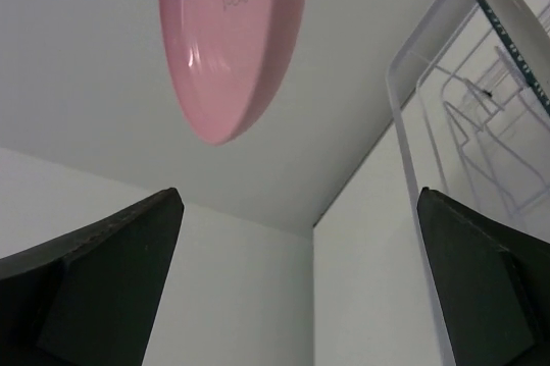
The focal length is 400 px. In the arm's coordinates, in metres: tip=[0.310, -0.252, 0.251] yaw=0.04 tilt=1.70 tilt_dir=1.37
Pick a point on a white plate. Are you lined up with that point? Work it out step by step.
White plate: pixel (519, 22)
Going straight down, the gripper lands: right of the picture
Error right in the picture: about 0.085 m (as if seen from straight overhead; perspective puts the point's pixel left of the landing spot)
Error up in the picture: about 0.108 m
Picture right, in the arm's axes = (cos(yaw), sin(yaw)) = (cos(0.04), sin(0.04)) = (0.999, 0.040)
Picture up, in the arm's axes = (-sin(yaw), cos(yaw)) = (-0.040, 0.999)
Move = error right * picture right + error up * picture up = 0.085 * (0.999, 0.040) + 0.108 * (-0.040, 0.999) = (0.081, 0.111) m
Target = tip + move = (0.310, -0.252) + (0.081, 0.111) = (0.391, -0.141) m
Distance to move = sqrt(0.081^2 + 0.111^2) = 0.137 m
Lined up (within 0.02 m)? 0.137 >= 0.02, so no
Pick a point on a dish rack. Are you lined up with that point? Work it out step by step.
Dish rack: pixel (479, 140)
Going straight down, the gripper lands: right of the picture
Error right in the picture: about -0.037 m
Error up in the picture: about 0.255 m
Picture right, in the arm's axes = (cos(yaw), sin(yaw)) = (cos(0.04), sin(0.04)) = (0.999, 0.040)
Picture up, in the arm's axes = (-sin(yaw), cos(yaw)) = (-0.040, 0.999)
Move = error right * picture right + error up * picture up = -0.037 * (0.999, 0.040) + 0.255 * (-0.040, 0.999) = (-0.047, 0.253) m
Target = tip + move = (0.310, -0.252) + (-0.047, 0.253) = (0.263, 0.001) m
Distance to move = sqrt((-0.047)^2 + 0.253^2) = 0.257 m
Lined up (within 0.02 m)? 0.257 >= 0.02, so no
